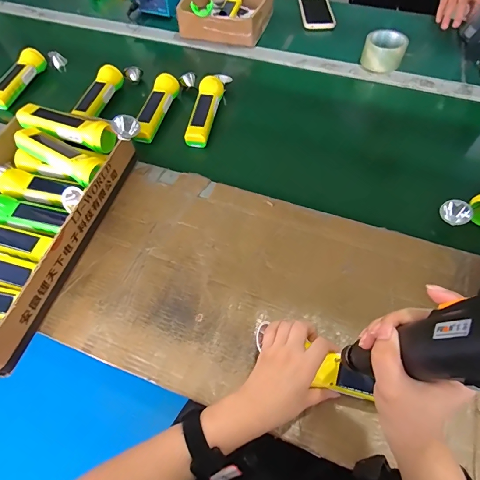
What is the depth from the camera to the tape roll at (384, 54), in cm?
76.5
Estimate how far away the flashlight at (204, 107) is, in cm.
68.0
